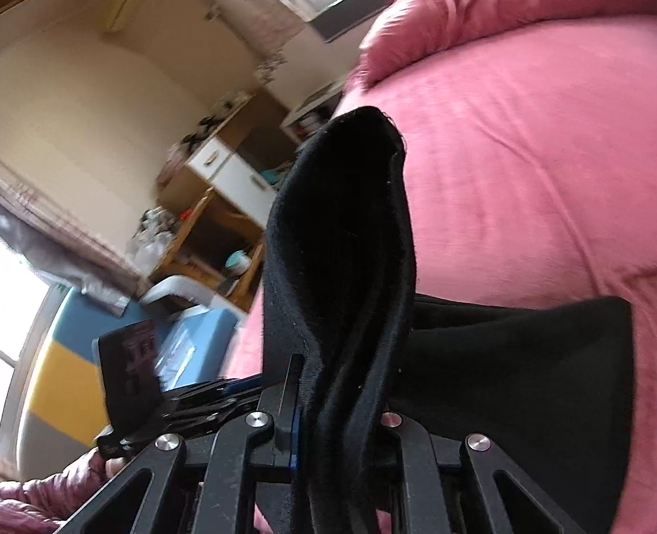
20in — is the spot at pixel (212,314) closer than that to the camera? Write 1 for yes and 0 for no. 0
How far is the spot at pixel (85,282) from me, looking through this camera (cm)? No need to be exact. Around 100cm.
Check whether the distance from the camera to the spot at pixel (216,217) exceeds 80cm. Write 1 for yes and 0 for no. 1
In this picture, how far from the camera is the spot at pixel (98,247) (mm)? About 1054mm from the camera.
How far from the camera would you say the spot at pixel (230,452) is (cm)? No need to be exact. Looks like 6cm.
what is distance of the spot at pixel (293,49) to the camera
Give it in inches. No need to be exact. I'd estimate 56in.
